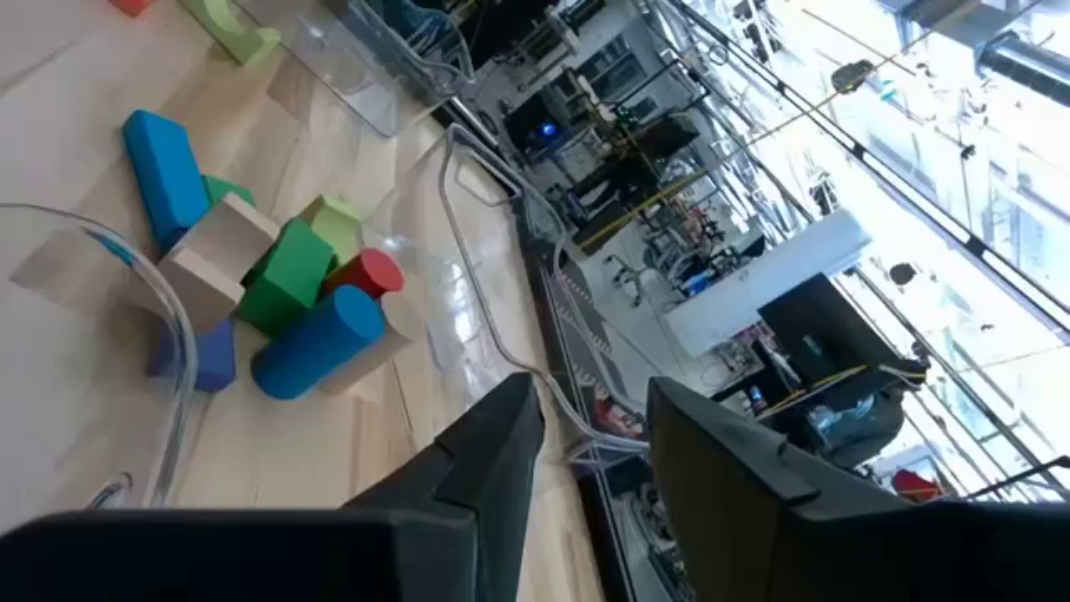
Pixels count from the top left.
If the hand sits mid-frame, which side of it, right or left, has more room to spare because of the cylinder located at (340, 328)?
right
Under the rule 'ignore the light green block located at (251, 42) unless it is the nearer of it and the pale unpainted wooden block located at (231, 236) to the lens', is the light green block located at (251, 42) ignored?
yes
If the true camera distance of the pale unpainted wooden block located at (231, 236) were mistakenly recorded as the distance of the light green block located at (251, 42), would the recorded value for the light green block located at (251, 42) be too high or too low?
too low
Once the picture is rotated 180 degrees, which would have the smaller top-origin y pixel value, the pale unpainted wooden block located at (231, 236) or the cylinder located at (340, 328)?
the cylinder
